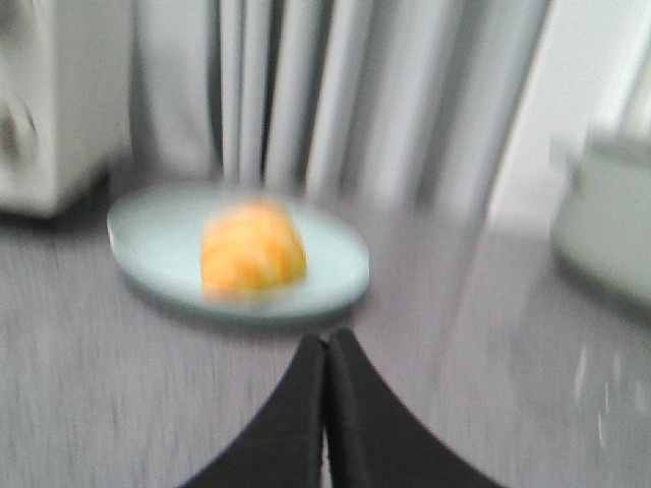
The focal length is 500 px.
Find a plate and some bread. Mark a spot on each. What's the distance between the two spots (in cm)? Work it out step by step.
Plate: at (336, 269), depth ≈ 43.9 cm
Bread: at (253, 248), depth ≈ 36.5 cm
Difference across the image ≈ 6.5 cm
Depth difference = 43.9 - 36.5 = 7.4 cm
Straight-line distance = √(difference across the image² + depth difference²) = √(6.5² + 7.4²) = 9.8 cm
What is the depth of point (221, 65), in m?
0.65
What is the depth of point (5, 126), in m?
0.35
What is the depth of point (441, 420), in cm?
29.2
